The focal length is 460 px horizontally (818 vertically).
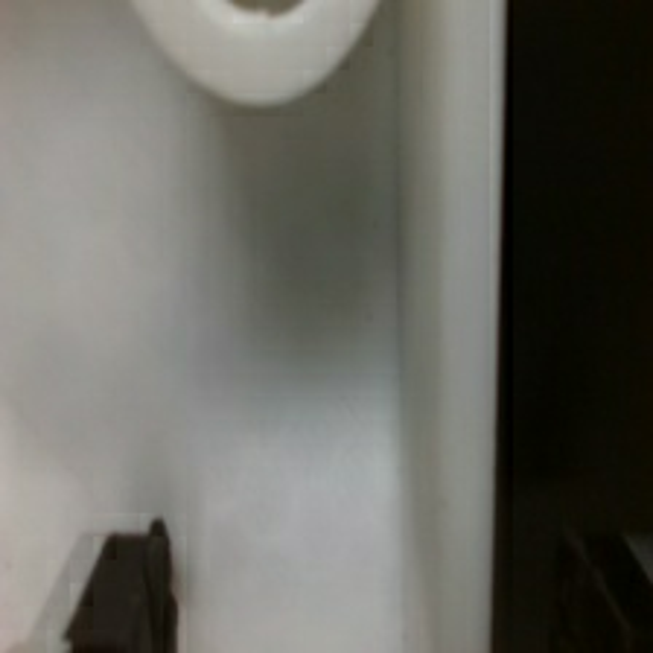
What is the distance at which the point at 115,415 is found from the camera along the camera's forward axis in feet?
0.281

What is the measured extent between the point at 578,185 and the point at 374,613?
2.41 inches

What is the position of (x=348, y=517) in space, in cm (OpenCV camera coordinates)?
(0.3, 2.2, 9.2)

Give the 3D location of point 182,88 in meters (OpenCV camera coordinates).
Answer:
(-0.025, -0.022, 0.077)

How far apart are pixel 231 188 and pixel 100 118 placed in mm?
22

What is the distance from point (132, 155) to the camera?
78 mm

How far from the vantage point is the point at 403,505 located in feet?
0.303

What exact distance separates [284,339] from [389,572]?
3.5 cm

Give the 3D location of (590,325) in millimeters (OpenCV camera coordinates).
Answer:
(49, 0, 88)

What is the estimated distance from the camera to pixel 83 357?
84 millimetres

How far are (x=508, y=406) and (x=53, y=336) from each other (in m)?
0.081

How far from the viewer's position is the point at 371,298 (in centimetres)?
8.5

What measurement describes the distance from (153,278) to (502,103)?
0.211 feet

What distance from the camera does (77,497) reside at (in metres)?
0.088

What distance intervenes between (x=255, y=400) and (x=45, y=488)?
0.040 metres

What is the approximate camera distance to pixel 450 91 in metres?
0.079

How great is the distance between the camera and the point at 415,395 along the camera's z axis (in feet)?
0.289

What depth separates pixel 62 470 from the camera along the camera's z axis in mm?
87
